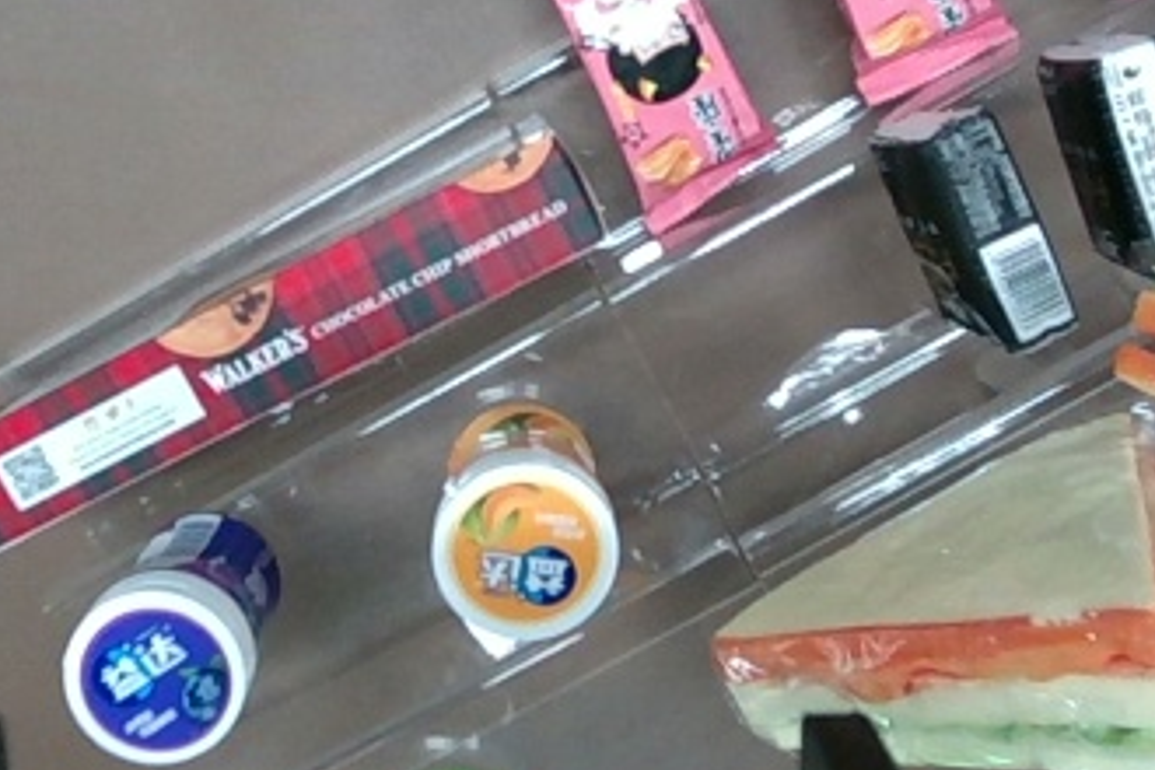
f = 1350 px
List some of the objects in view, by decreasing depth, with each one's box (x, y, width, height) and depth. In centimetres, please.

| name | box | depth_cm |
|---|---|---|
| white bottle blue label | [136, 514, 144, 123] | 45.3 |
| small black box | [872, 108, 202, 242] | 40.8 |
| white bottle blue label | [84, 609, 147, 143] | 40.0 |

